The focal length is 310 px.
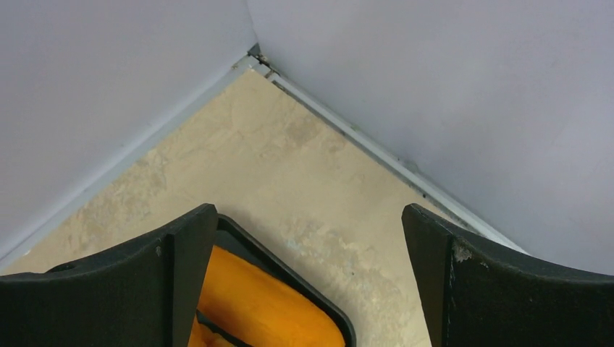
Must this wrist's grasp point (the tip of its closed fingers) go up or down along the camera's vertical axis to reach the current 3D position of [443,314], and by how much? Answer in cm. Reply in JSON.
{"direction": "down", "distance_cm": 3.1}

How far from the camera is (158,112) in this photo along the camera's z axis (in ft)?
1.525

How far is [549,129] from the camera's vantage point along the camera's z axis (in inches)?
9.98

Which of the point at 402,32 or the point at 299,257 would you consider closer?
the point at 402,32

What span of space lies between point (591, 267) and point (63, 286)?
0.443 meters

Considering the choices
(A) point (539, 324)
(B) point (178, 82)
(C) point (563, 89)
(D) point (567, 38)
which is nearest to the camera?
(A) point (539, 324)

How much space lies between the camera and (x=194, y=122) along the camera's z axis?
0.474m

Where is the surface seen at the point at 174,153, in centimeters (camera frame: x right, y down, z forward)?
(-20.1, -3.5, 45.4)

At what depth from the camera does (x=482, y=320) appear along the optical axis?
8.2 cm

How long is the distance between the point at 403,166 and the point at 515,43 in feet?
0.710

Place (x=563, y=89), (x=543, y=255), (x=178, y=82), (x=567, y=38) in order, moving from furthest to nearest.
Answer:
(x=178, y=82) → (x=543, y=255) → (x=563, y=89) → (x=567, y=38)

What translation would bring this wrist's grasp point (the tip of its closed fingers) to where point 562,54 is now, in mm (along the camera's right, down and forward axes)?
(170, -99, 58)

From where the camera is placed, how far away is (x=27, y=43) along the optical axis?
11.76 inches

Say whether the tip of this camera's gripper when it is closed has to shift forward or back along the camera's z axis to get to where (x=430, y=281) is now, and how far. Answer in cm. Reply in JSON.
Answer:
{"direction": "back", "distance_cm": 3.2}

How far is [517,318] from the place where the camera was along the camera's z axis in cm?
6.8

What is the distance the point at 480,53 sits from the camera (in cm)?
24.9

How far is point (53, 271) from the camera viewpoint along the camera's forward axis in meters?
0.072

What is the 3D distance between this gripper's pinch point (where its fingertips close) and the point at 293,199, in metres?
0.259

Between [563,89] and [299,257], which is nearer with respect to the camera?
[563,89]

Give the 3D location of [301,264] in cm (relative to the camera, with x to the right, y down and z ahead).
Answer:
(-1.3, 10.4, 37.2)

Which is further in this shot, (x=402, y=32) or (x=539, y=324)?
(x=402, y=32)

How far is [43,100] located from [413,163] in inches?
17.66

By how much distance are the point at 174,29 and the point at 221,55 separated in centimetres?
9.5

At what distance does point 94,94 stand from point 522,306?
0.459 meters

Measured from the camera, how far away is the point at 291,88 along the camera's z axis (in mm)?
489

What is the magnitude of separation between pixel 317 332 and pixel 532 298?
0.263 meters

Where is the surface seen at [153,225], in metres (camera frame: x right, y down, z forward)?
(-0.211, 0.063, 0.411)
